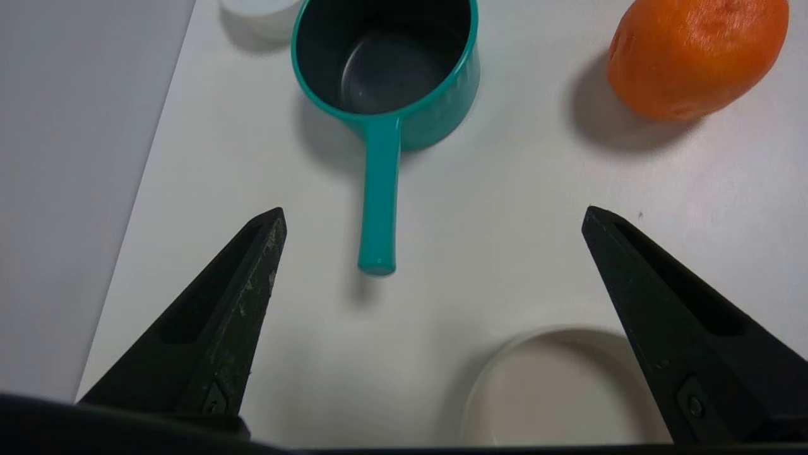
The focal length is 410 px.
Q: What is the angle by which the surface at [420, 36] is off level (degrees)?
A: 1 deg
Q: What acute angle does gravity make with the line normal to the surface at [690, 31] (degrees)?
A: 14 deg
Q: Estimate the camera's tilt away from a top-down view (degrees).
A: 16 deg
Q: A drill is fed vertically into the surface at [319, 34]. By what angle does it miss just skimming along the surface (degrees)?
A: 2 deg
